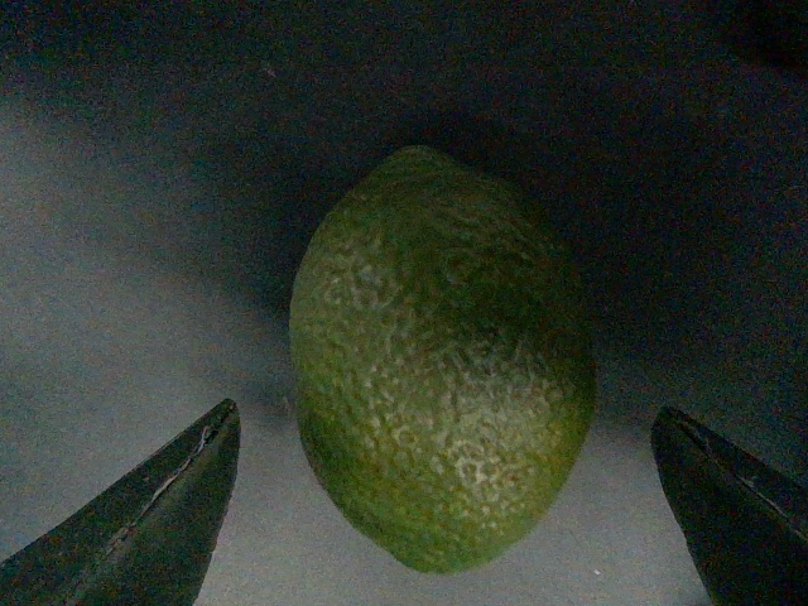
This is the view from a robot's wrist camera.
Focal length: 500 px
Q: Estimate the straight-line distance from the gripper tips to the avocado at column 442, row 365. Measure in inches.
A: 1.0 in
